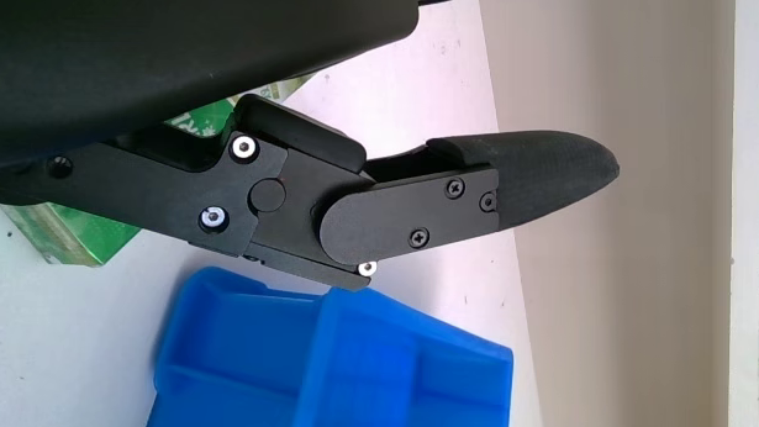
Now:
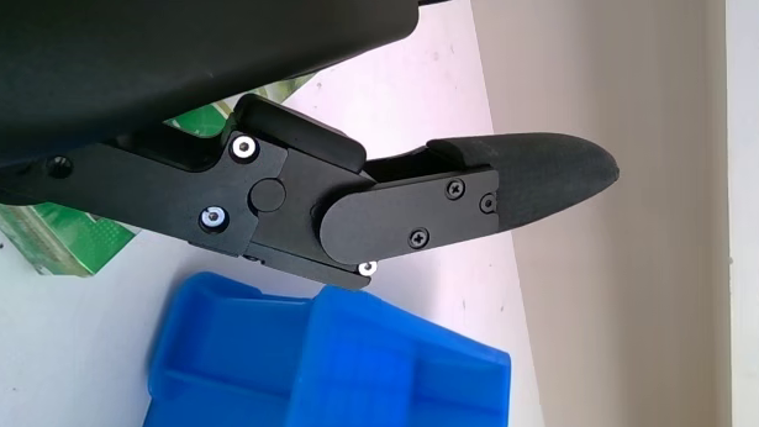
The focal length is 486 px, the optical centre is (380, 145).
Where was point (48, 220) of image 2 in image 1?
[58, 209]
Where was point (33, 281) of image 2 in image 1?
[42, 271]
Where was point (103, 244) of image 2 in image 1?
[112, 235]
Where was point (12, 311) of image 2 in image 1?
[20, 301]
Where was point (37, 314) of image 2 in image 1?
[45, 303]
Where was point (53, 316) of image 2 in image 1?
[61, 306]
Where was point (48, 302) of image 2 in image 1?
[56, 292]
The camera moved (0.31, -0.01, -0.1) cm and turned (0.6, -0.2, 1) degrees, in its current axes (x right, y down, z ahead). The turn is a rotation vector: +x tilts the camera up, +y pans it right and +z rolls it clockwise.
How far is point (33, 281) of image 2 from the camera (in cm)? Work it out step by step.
In image 1: (42, 271)
Lens distortion: small
With the camera's turn undone = (42, 271) rotated by (-0.6, 0.2, -1) degrees = (46, 282)
Parallax in x = 46 − 33 = 13 px
Pixels from centre = 46 − 380 = -334 px
Depth = (focal length × move right − pixels from centre × move ahead) / parallax = (486 × 0.31 − (-334) × (-0.1)) / 13 = (150.66 − 33.4) / 13 = 117.26 / 13 = 9.0 cm
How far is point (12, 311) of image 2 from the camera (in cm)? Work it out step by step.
In image 1: (20, 301)
Lens distortion: small
With the camera's turn undone = (20, 301) rotated by (-0.6, 0.2, -1) degrees = (24, 312)
Parallax in x = 24 − 12 = 12 px
Pixels from centre = 24 − 380 = -356 px
Depth = (focal length × move right − pixels from centre × move ahead) / parallax = (486 × 0.31 − (-356) × (-0.1)) / 12 = (150.66 − 35.6) / 12 = 115.06 / 12 = 9.6 cm
